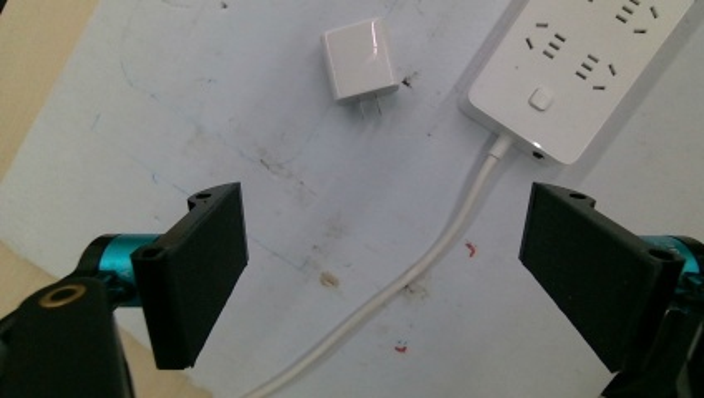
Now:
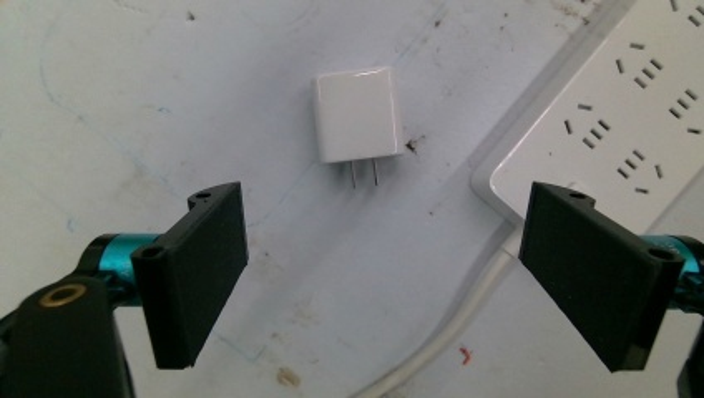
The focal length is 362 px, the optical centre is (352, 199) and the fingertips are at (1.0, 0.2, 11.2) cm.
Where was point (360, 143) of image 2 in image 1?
[363, 80]
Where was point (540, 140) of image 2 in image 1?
[507, 57]
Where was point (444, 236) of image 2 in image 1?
[442, 152]
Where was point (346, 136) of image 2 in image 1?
[351, 77]
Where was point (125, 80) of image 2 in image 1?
[181, 62]
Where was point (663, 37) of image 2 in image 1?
out of view
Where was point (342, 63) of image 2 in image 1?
[344, 23]
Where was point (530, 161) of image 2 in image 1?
[501, 76]
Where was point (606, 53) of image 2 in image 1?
out of view
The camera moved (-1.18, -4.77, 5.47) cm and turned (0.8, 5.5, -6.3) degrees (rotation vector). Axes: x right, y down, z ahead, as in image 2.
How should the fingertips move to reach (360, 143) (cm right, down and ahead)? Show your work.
In image 1: (363, 80)
Lens distortion: small
With the camera's turn undone = (363, 80) rotated by (-0.8, -5.5, 6.3) degrees = (341, 86)
Shift in y = 86 - 143 = -57 px
Pixels from centre = 86 - 199 = -113 px
Depth = (focal length * move down - pixels from centre * move ahead) / shift = (362 * (-4.77) - (-113) * 5.47) / (-57) = (-1726.74 - (-618.11)) / (-57) = -1108.63 / (-57) = 19.4 cm
Right of the camera = (x - centre x) * depth / focal length = (360 - 352) * 19.4 / 362 = 0.4 cm
Down from the camera = (y - centre y) * depth / focal length = (143 - 199) * 19.4 / 362 = -3.0 cm
Offset = (right, down, depth) - fingertips = (0.4, -3.0, 19.4) - (1.0, 0.2, 11.2) = (-0.6, -3.2, 8.2) cm
Between the fingers? no
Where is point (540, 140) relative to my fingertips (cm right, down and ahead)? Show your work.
In image 1: (507, 57)
Lens distortion: small
With the camera's turn undone = (507, 57) rotated by (-0.8, -5.5, 6.3) degrees = (480, 83)
Shift in x = 480 - 540 = -60 px
Pixels from centre = 480 - 352 = 128 px
Depth = (focal length * move right - pixels from centre * move ahead) / shift = (362 * (-1.18) - 128 * 5.47) / (-60) = (-427.16 - 700.16) / (-60) = -1127.32 / (-60) = 18.8 cm
Right of the camera = (x - centre x) * depth / focal length = (540 - 352) * 18.8 / 362 = 9.8 cm
Down from the camera = (y - centre y) * depth / focal length = (140 - 199) * 18.8 / 362 = -3.1 cm
Offset = (right, down, depth) - fingertips = (9.8, -3.1, 18.8) - (1.0, 0.2, 11.2) = (8.8, -3.3, 7.6) cm
Between the fingers? no
